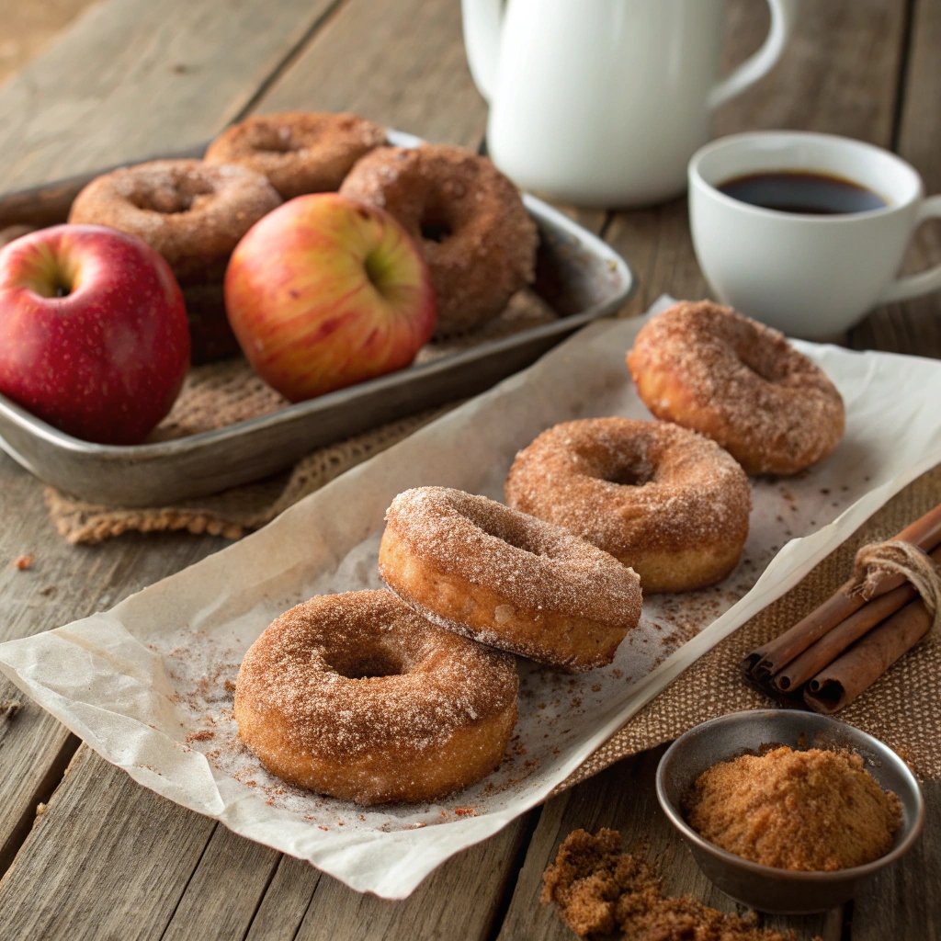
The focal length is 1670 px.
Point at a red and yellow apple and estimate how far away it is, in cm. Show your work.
Location: (328, 295)
Opposite edges: (227, 300), (432, 289)
Size in the image = sqrt((432 - 227)^2 + (300 - 289)^2) = 205 px
True size ≈ 7.6 cm
Distance = focal length * true size / size in the image = 1670 * 7.6 / 205 = 61.9 cm
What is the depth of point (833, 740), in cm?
45.3
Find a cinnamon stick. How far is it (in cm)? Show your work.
Location: (867, 660)
Opposite edges: (810, 707), (927, 609)
Size in the image = sqrt((927 - 810)^2 + (707 - 609)^2) = 153 px
True size ≈ 4.6 cm
Distance = focal length * true size / size in the image = 1670 * 4.6 / 153 = 50.2 cm
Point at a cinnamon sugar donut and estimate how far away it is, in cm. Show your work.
Location: (374, 700)
Opposite edges: (238, 680), (515, 719)
Size in the image = sqrt((515 - 238)^2 + (719 - 680)^2) = 280 px
True size ≈ 7.8 cm
Distance = focal length * true size / size in the image = 1670 * 7.8 / 280 = 46.5 cm
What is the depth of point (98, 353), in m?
0.572
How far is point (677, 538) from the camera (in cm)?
53.7
